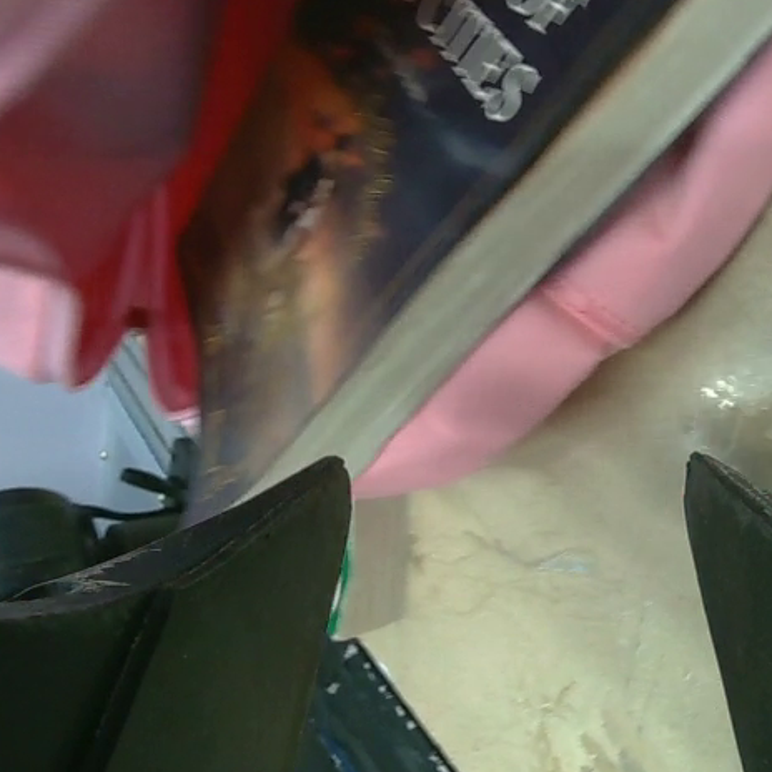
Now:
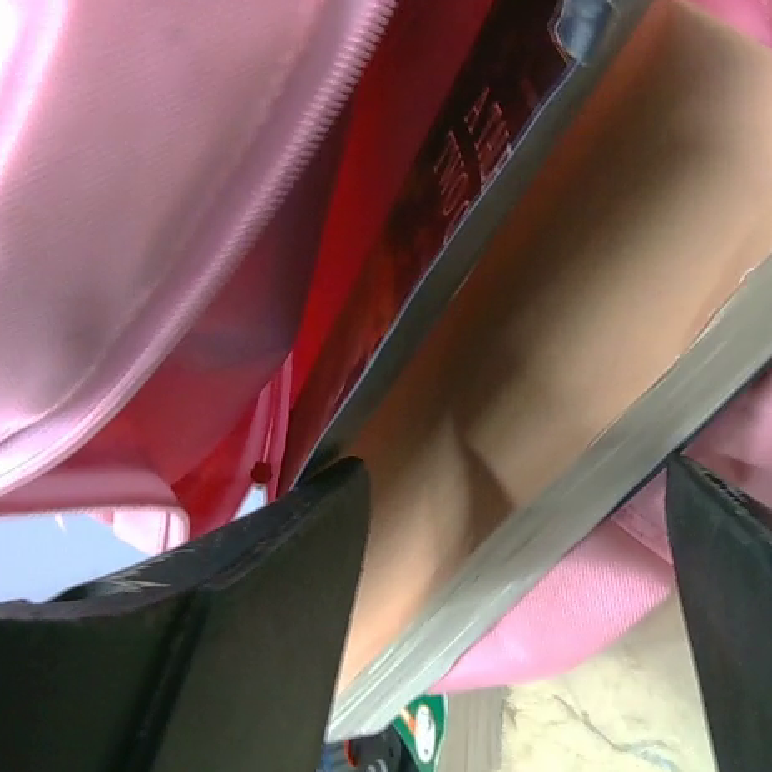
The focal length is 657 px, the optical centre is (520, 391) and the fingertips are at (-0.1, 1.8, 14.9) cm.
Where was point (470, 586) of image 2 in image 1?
[403, 344]
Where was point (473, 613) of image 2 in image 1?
[406, 380]
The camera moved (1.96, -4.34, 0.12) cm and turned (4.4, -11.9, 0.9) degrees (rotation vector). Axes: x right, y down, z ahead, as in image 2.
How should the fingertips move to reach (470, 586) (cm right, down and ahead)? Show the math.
Same point in image 1: (403, 344)
Lens distortion: small
With the camera's turn undone = (403, 344) rotated by (-4.4, 11.9, -0.9) degrees = (541, 396)
Parallax in y = 396 - 586 = -190 px
Pixels from centre = 396 - 391 = 5 px
Depth = (focal length · move down - pixels from centre · move ahead) / parallax = (657 · (-4.34) - 5 · 0.12) / (-190) = (-2851.38 - 0.6) / (-190) = -2851.98 / (-190) = 15.0 cm
Right of the camera = (x - centre x) · depth / focal length = (470 - 520) · 15.0 / 657 = -1.1 cm
Down from the camera = (y - centre y) · depth / focal length = (586 - 391) · 15.0 / 657 = 4.5 cm
From the fingertips = (right, down, depth) - fingertips = (-1.1, 4.5, 15.0) - (-0.1, 1.8, 14.9) = (-1.0, 2.7, 0.1) cm
Would closing now pinch that exact spot? maybe
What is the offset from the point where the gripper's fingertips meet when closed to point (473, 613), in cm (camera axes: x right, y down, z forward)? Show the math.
Same point in image 1: (406, 380)
Lens distortion: small
With the camera's turn undone = (406, 380) rotated by (-4.4, 11.9, -0.9) degrees = (544, 431)
Parallax in y = 431 - 613 = -182 px
Pixels from centre = 431 - 391 = 40 px
Depth = (focal length · move down - pixels from centre · move ahead) / parallax = (657 · (-4.34) - 40 · 0.12) / (-182) = (-2851.38 - 4.8) / (-182) = -2856.18 / (-182) = 15.7 cm
Right of the camera = (x - centre x) · depth / focal length = (473 - 520) · 15.7 / 657 = -1.1 cm
Down from the camera = (y - centre y) · depth / focal length = (613 - 391) · 15.7 / 657 = 5.3 cm
From the fingertips = (right, down, depth) - fingertips = (-1.1, 5.3, 15.7) - (-0.1, 1.8, 14.9) = (-1.0, 3.5, 0.8) cm
Would closing now pinch that exact spot? no
